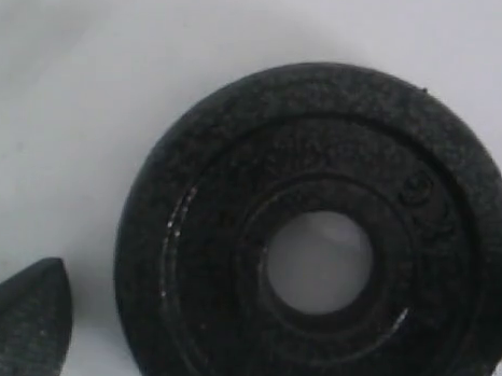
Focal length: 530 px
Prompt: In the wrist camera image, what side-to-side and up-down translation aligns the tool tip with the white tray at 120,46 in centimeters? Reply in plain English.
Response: The horizontal and vertical correction to target the white tray at 120,46 is 4.4 cm left and 5.0 cm up.

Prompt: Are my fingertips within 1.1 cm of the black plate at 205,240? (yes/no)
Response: No.

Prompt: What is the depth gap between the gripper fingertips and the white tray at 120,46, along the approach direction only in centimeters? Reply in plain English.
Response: The fingertips would draw level with the white tray at 120,46 after a forward move of 3.2 cm.

